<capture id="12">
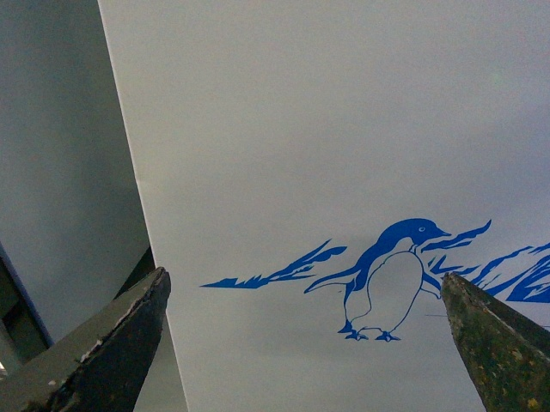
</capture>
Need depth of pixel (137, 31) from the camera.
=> Pixel (137, 31) sits 17.7 centimeters from the camera.
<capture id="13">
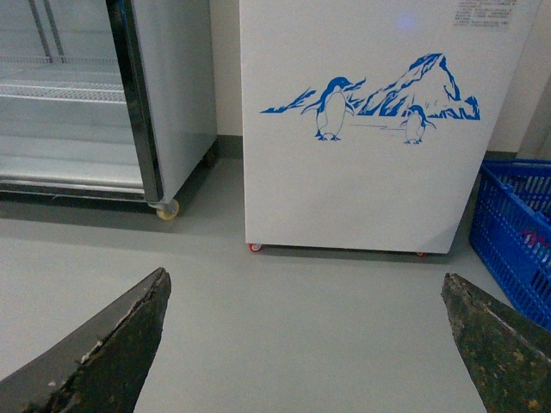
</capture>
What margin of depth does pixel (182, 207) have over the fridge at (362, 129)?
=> Along the depth axis, pixel (182, 207) lies beyond the fridge at (362, 129) by 38.3 centimeters.
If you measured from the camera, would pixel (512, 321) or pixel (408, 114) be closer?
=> Of pixel (512, 321) and pixel (408, 114), the lower depth value goes to pixel (512, 321).
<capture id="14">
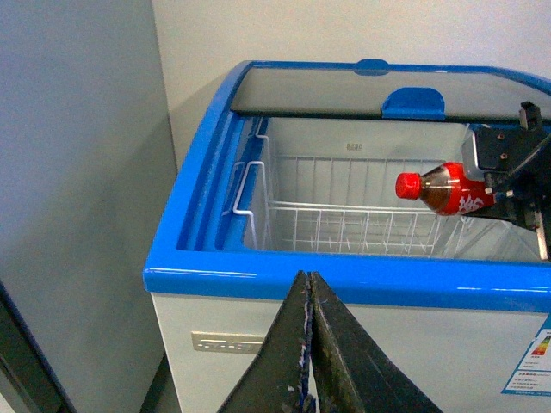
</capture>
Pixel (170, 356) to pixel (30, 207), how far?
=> As the crow flies, pixel (170, 356) to pixel (30, 207) is 30.8 centimeters.
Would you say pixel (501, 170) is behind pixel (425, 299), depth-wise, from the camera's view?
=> yep
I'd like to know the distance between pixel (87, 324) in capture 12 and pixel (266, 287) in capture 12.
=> A string stretched from pixel (87, 324) in capture 12 to pixel (266, 287) in capture 12 would measure 19.3 centimeters.
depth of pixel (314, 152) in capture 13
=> Pixel (314, 152) in capture 13 sits 70.8 centimeters from the camera.
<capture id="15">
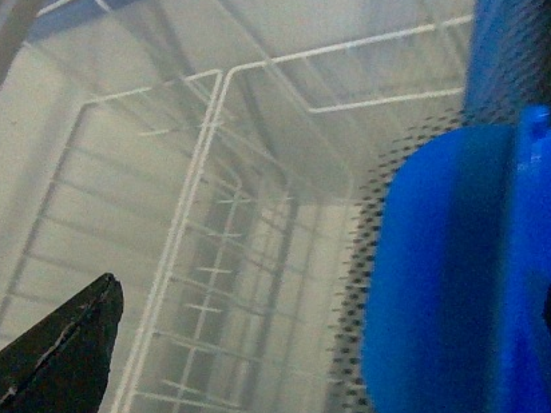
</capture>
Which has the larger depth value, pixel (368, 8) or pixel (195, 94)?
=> Depth comparison of pixel (368, 8) and pixel (195, 94): the farther is pixel (195, 94).
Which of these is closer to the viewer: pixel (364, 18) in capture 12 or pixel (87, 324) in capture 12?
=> For pixel (364, 18) in capture 12 versus pixel (87, 324) in capture 12, closer to the camera is pixel (87, 324) in capture 12.
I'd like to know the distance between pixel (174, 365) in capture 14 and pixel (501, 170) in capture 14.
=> The distance of pixel (174, 365) in capture 14 from pixel (501, 170) in capture 14 is about 34.7 centimeters.
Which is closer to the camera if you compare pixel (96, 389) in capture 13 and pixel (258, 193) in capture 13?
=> Comparing how far pixel (96, 389) in capture 13 and pixel (258, 193) in capture 13 are from the camera, the nearer is pixel (96, 389) in capture 13.
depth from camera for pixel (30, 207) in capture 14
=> Looking through the camera, pixel (30, 207) in capture 14 is about 45.7 centimeters away.
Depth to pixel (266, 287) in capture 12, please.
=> Relative to the camera, pixel (266, 287) in capture 12 sits at a depth of 26.0 centimeters.
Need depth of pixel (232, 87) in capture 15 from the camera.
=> Pixel (232, 87) in capture 15 is at a depth of 46.8 centimeters.
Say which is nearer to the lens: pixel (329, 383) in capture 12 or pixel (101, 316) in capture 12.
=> When pixel (329, 383) in capture 12 and pixel (101, 316) in capture 12 are compared by distance to the camera, the closer is pixel (101, 316) in capture 12.
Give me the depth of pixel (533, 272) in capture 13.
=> Looking through the camera, pixel (533, 272) in capture 13 is about 68.4 centimeters away.
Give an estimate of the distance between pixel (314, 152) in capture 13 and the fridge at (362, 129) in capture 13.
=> The straight-line distance between pixel (314, 152) in capture 13 and the fridge at (362, 129) in capture 13 is 10.4 centimeters.
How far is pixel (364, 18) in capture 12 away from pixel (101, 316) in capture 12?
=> Measured in 3D, the distance from pixel (364, 18) in capture 12 to pixel (101, 316) in capture 12 is 17.6 centimeters.
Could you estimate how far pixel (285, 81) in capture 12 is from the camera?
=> The camera is separated from pixel (285, 81) in capture 12 by 18.7 centimeters.
